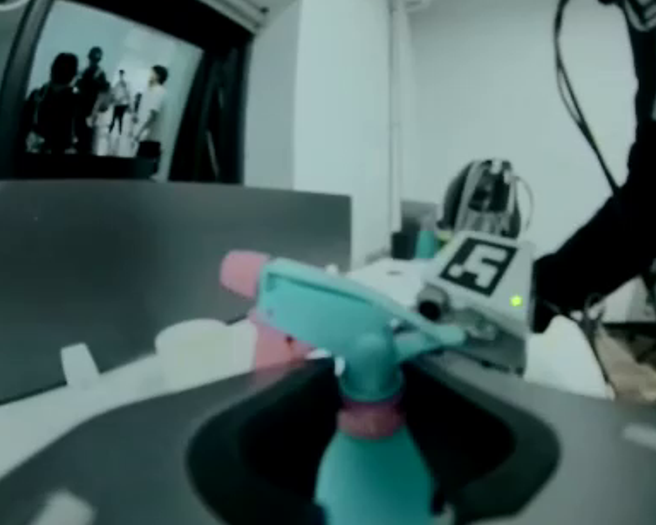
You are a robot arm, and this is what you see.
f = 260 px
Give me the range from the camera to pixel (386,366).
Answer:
4 inches, roughly.
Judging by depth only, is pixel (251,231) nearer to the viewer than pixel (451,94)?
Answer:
Yes
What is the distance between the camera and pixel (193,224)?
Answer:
About 15 inches from the camera.
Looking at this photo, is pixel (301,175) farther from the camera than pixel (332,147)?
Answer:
No
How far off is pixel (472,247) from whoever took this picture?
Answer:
Looks like 8 inches.
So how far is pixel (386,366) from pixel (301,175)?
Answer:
Straight line: 32 inches.
